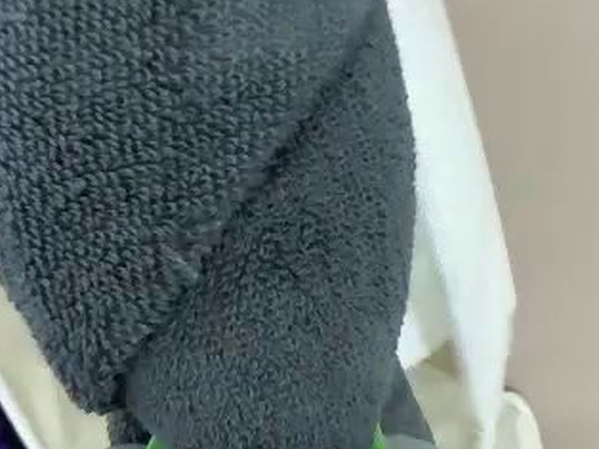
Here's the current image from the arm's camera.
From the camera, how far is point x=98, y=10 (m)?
0.081 m
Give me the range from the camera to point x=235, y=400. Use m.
0.104 m
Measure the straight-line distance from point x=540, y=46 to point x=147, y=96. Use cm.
25.1 cm
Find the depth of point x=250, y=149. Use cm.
9.5 cm
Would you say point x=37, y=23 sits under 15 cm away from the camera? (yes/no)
Yes
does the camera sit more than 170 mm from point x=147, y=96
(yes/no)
No
